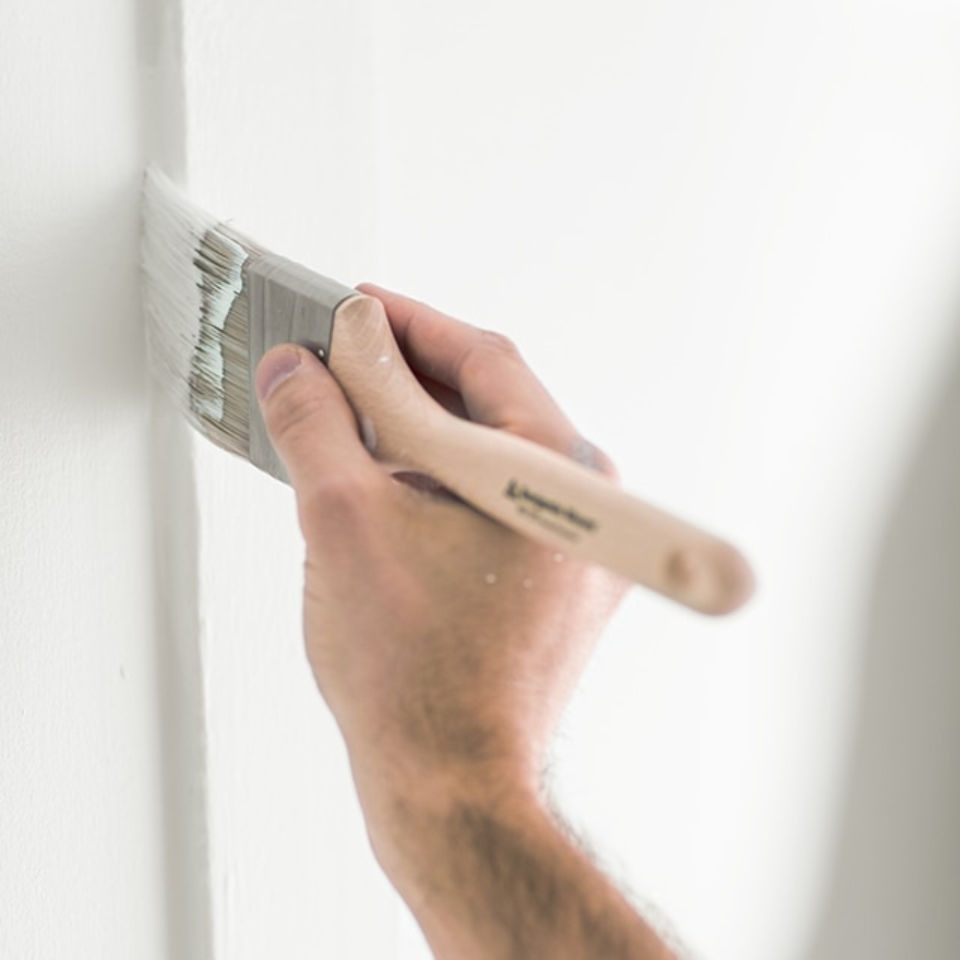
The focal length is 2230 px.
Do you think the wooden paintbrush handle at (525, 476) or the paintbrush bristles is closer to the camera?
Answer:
The wooden paintbrush handle is nearer the lens.
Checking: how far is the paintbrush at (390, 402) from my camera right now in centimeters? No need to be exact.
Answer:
Somewhere near 61 cm.
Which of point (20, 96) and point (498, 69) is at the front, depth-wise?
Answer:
Closer: point (20, 96)
